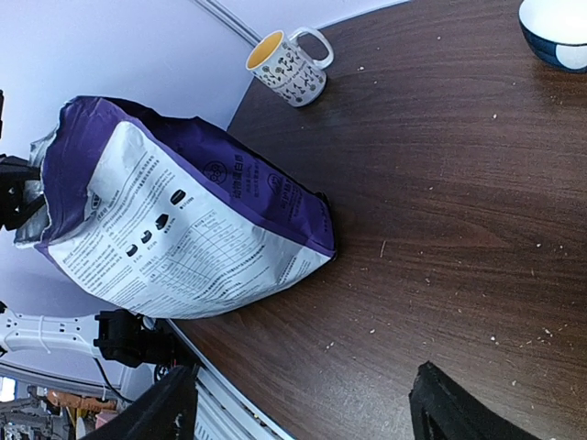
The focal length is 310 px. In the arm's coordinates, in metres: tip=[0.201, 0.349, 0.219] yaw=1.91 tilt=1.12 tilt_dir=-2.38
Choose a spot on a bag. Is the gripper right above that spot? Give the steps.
Bag: pixel (174, 224)
Going straight down, the gripper lands at: (458, 371)
Offset right in the image: about -0.162 m
Offset up in the image: about 0.133 m
Image right, in the arm's axes = (cos(yaw), sin(yaw)) = (cos(1.91), sin(1.91)) = (-0.333, 0.943)
Image up, in the arm's axes = (-sin(yaw), cos(yaw)) = (-0.943, -0.333)
Move = offset right * image right + offset up * image up = -0.162 * (-0.333, 0.943) + 0.133 * (-0.943, -0.333) = (-0.071, -0.197) m
Target = tip + move = (0.201, 0.349) + (-0.071, -0.197) = (0.130, 0.152) m
Distance to move = sqrt((-0.071)^2 + (-0.197)^2) = 0.209 m
Lined up (within 0.02 m)? 0.209 >= 0.02, so no
